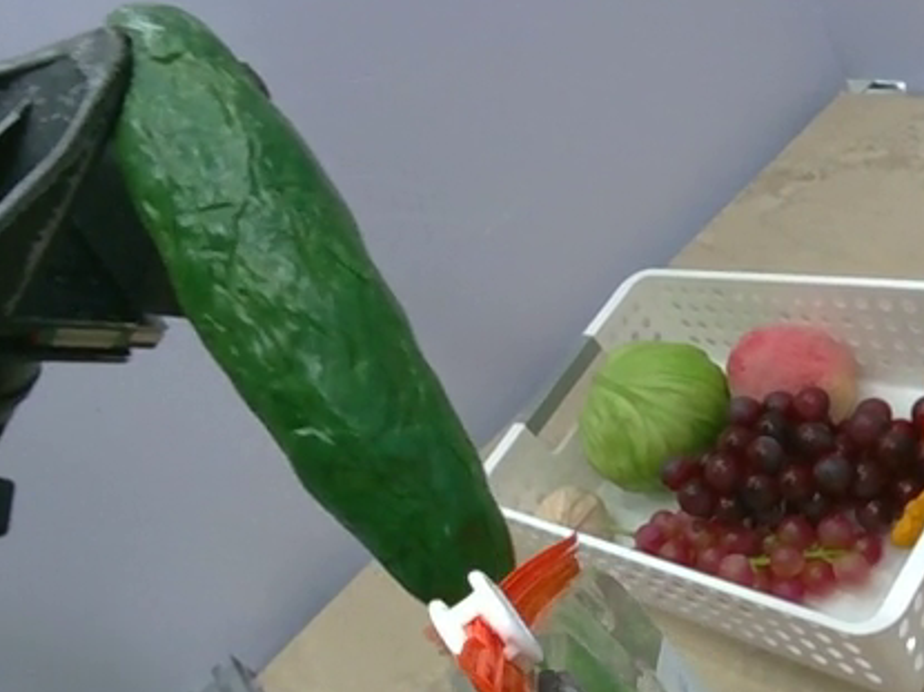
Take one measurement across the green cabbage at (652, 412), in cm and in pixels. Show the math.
True size ≈ 9.5 cm
Edges: (612, 479), (691, 348)
Size in the image = √((691 − 612)² + (479 − 348)²) = 153 px
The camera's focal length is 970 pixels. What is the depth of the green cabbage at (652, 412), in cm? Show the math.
Depth = focal length × true size ÷ size in the image = 970 × 9.5 ÷ 153 = 60.2 cm
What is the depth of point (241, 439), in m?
0.708
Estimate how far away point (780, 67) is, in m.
0.841
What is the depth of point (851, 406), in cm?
57.6
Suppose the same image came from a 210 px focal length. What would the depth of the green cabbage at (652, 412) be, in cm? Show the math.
Depth = focal length × true size ÷ size in the image = 210 × 9.5 ÷ 153 = 13.0 cm
